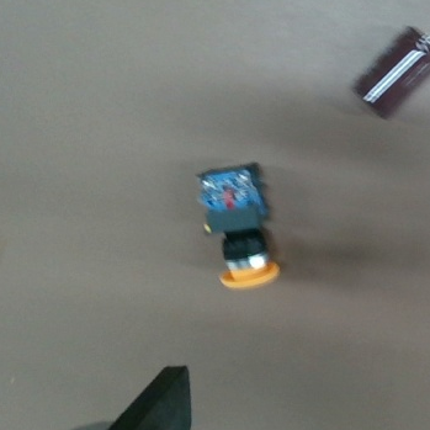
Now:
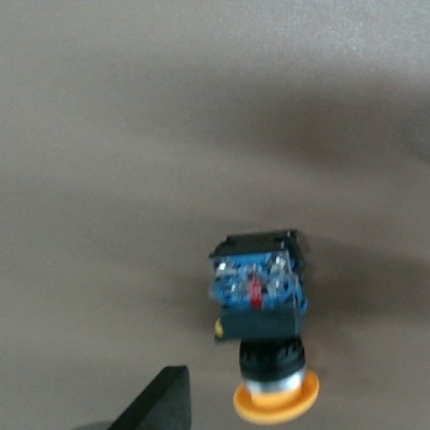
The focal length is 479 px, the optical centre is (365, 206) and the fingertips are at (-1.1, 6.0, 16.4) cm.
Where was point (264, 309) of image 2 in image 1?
[235, 209]
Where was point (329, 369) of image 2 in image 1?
[288, 262]
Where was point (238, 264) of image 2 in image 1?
[216, 180]
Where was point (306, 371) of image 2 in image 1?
[269, 258]
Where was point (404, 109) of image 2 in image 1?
[318, 74]
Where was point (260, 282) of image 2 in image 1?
[231, 191]
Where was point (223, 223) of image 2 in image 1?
[208, 160]
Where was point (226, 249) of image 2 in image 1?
[208, 172]
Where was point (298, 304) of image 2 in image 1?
[258, 207]
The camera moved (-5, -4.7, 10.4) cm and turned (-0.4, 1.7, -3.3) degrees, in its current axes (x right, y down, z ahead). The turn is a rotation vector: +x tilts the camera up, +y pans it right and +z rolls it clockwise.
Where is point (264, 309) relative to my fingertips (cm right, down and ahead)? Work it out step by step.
In image 1: (235, 209)
Lens distortion: small
With the camera's turn undone = (235, 209) rotated by (0.4, -1.7, 3.3) degrees = (220, 198)
Shift in y = 198 - 309 = -111 px
Pixels from centre = 198 - 206 = -8 px
Depth = (focal length * move down - pixels from centre * move ahead) / shift = (479 * (-4.7) - (-8) * 10.4) / (-111) = (-2251.3 - (-83.2)) / (-111) = -2168.1 / (-111) = 19.5 cm
Right of the camera = (x - centre x) * depth / focal length = (264 - 365) * 19.5 / 479 = -4.1 cm
Down from the camera = (y - centre y) * depth / focal length = (309 - 206) * 19.5 / 479 = 4.2 cm
Offset = (right, down, depth) - fingertips = (-4.1, 4.2, 19.5) - (-1.1, 6.0, 16.4) = (-3.0, -1.8, 3.1) cm
Would closing now pinch that exact spot? no
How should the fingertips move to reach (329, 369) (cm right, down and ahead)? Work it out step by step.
In image 1: (288, 262)
Lens distortion: small
With the camera's turn undone = (288, 262) rotated by (0.4, -1.7, 3.3) degrees = (270, 254)
Shift in y = 254 - 369 = -115 px
Pixels from centre = 254 - 206 = 48 px
Depth = (focal length * move down - pixels from centre * move ahead) / shift = (479 * (-4.7) - 48 * 10.4) / (-115) = (-2251.3 - 499.2) / (-115) = -2750.5 / (-115) = 23.9 cm
Right of the camera = (x - centre x) * depth / focal length = (329 - 365) * 23.9 / 479 = -1.8 cm
Down from the camera = (y - centre y) * depth / focal length = (369 - 206) * 23.9 / 479 = 8.1 cm
Offset = (right, down, depth) - fingertips = (-1.8, 8.1, 23.9) - (-1.1, 6.0, 16.4) = (-0.7, 2.1, 7.5) cm
Would closing now pinch that exact spot? no
